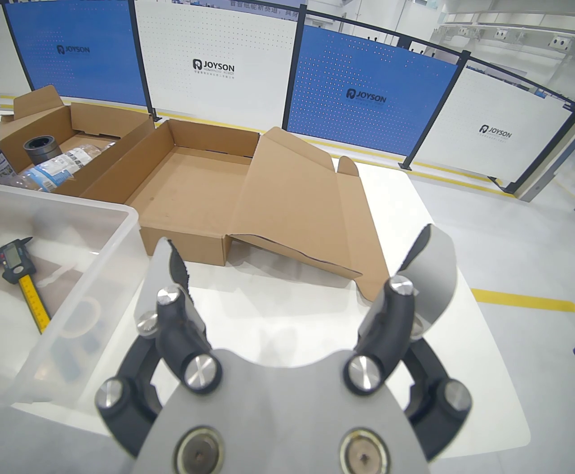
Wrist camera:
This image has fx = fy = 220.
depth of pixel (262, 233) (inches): 11.7
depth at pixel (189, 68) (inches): 80.6
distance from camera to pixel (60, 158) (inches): 12.7
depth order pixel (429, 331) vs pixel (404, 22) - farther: pixel (404, 22)
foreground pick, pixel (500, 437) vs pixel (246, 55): pixel (500, 437)
